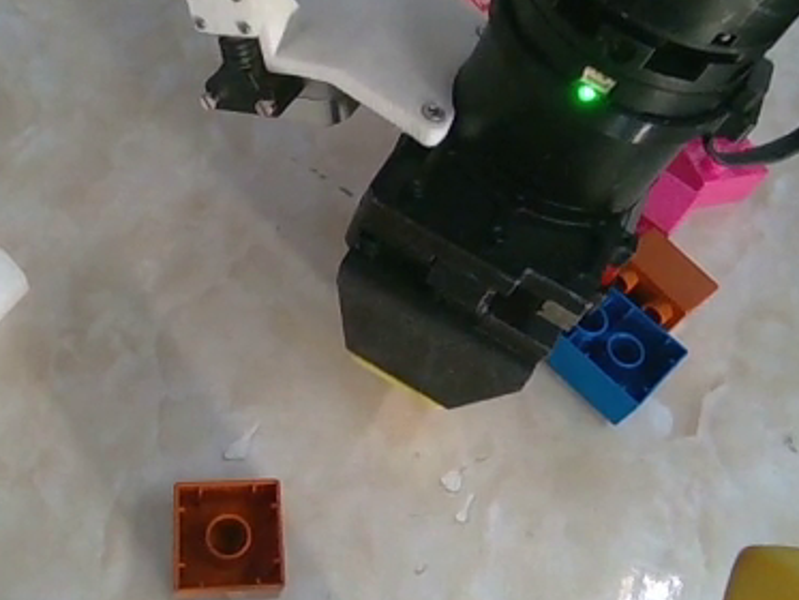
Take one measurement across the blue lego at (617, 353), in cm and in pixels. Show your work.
Actual span ≈ 3.6 cm
Edges: (581, 393), (650, 317)
Span in the image = √((650 − 581)² + (393 − 317)²) = 103 px
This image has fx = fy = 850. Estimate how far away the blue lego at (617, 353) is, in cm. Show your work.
Distance = focal length × actual span / span in the image = 850 × 3.6 / 103 = 29.7 cm
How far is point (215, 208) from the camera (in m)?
0.329
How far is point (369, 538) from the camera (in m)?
0.271
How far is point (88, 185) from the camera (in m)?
0.329
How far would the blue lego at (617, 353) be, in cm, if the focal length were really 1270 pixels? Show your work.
Distance = focal length × actual span / span in the image = 1270 × 3.6 / 103 = 44.4 cm
